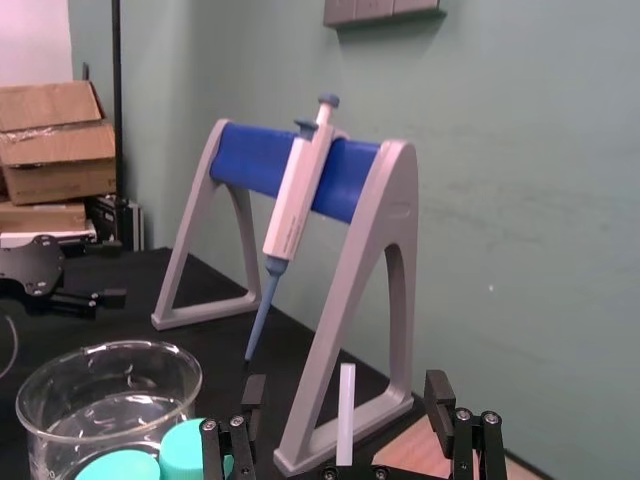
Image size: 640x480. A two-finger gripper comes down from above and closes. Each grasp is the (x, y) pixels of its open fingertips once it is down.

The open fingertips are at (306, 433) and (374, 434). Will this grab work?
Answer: Yes

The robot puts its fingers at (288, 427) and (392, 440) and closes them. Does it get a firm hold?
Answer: Yes

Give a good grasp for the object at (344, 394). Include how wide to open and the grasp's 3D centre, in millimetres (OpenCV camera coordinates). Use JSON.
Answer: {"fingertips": [[309, 434], [372, 439]], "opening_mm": 28, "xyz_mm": [8, 86, 177]}

